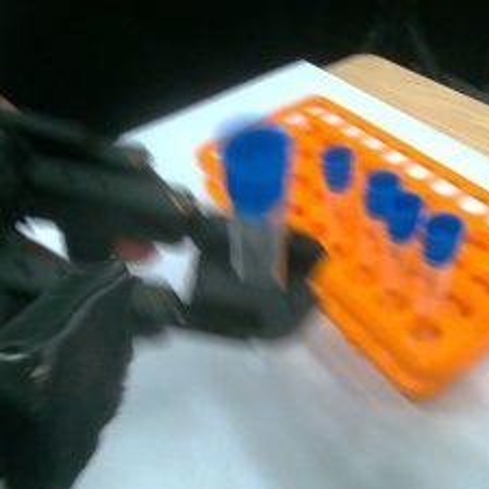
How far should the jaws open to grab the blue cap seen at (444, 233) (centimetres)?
1.3 centimetres.

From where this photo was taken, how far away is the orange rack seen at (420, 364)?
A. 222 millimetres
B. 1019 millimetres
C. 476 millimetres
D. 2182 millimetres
A.

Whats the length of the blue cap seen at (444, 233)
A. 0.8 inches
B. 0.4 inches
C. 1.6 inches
A.

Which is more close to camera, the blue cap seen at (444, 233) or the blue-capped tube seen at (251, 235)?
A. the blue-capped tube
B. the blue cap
A.

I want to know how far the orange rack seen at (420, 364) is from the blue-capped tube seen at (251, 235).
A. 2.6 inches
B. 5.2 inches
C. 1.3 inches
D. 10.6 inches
B.

